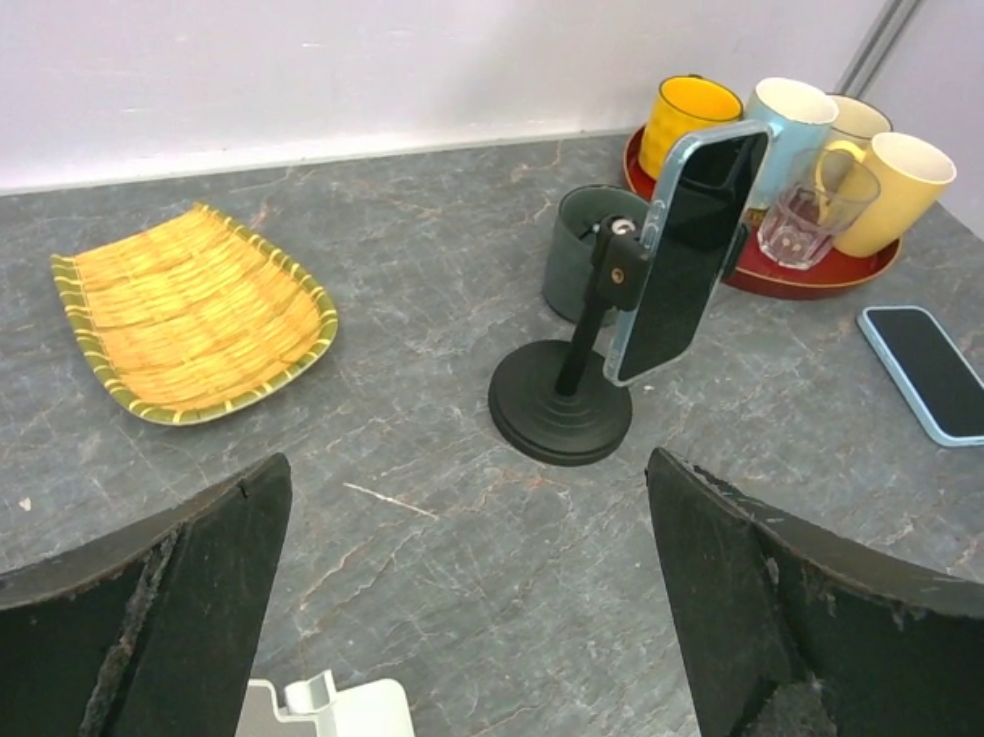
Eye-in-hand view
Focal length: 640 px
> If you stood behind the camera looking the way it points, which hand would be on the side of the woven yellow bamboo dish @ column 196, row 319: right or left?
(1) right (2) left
(2)
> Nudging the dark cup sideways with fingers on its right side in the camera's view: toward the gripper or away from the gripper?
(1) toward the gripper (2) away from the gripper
(1)
